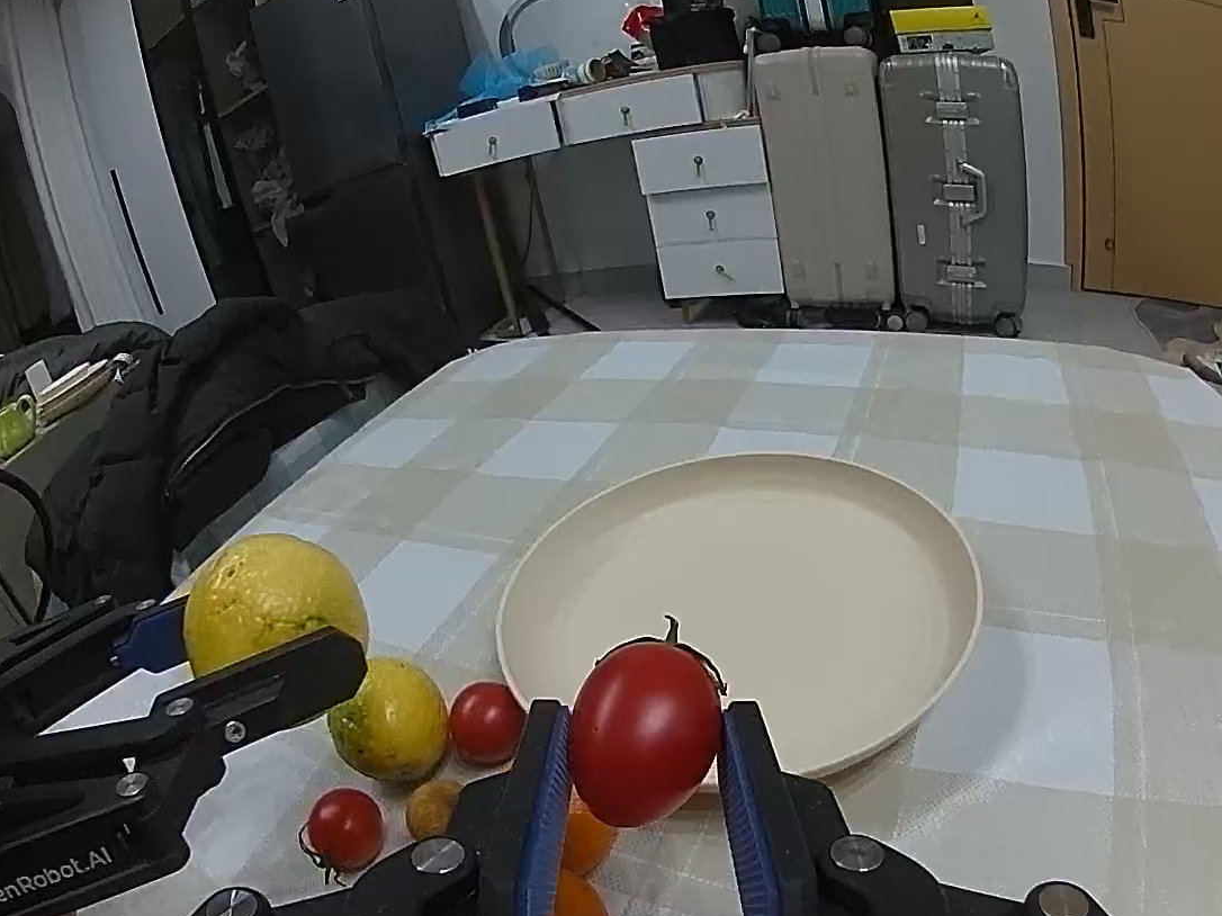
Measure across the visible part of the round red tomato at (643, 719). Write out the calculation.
Physical size ≈ 3.0 cm
Endpoints: (640, 642), (649, 822)
Size in pixels = √((649 - 640)² + (822 - 642)²) = 180 px
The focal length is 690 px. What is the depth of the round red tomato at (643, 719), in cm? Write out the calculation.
Distance from the camera = focal length · physical size / size in pixels = 690 · 3.0 / 180 = 11.5 cm
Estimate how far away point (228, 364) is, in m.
0.745
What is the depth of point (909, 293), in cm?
165.1
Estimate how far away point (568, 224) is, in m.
2.262
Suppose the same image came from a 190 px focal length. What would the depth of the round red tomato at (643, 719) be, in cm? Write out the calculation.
Distance from the camera = focal length · physical size / size in pixels = 190 · 3.0 / 180 = 3.2 cm
